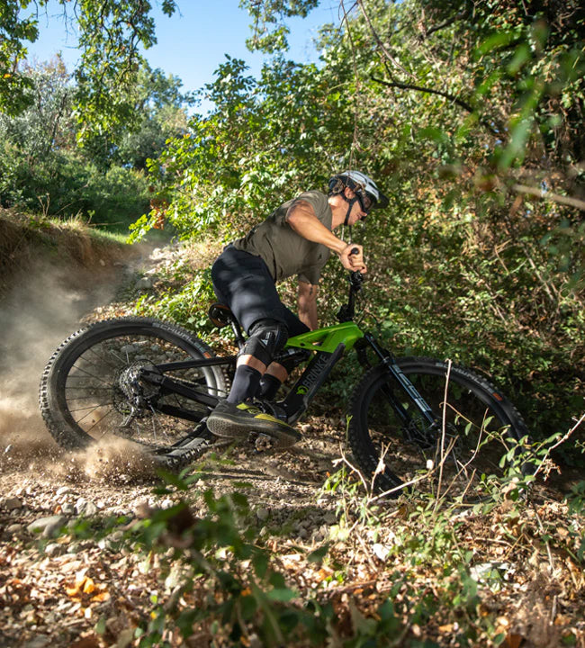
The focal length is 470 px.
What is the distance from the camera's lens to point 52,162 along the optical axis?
1352cm

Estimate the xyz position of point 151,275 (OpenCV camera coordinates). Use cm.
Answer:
(-262, -89, 869)

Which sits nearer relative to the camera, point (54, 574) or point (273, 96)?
point (54, 574)

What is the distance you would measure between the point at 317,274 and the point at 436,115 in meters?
3.06

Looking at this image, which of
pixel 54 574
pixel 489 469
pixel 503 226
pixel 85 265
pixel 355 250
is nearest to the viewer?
pixel 54 574

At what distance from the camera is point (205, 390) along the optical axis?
3.44m

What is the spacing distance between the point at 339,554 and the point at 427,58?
5394mm

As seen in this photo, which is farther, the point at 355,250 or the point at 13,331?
the point at 13,331

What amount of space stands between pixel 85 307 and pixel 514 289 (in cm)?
597

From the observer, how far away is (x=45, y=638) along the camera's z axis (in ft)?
5.20

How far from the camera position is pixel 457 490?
3.32 m

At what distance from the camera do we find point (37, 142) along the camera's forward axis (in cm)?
1459

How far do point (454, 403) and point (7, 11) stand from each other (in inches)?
279

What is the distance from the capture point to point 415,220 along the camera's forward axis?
5621 mm

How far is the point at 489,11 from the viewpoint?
5.65 m

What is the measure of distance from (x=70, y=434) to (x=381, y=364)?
7.27 ft

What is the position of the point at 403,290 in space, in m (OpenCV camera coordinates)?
(1.30, -0.39, 5.47)

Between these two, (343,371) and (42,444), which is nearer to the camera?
(42,444)

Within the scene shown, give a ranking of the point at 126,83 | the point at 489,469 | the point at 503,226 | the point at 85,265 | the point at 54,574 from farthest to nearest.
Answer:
the point at 85,265
the point at 126,83
the point at 503,226
the point at 489,469
the point at 54,574

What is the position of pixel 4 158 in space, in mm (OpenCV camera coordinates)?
(-6729, -3865, 10945)

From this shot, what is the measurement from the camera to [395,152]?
4.78m

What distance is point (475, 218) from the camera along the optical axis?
5.10 meters

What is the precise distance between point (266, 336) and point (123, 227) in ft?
40.1
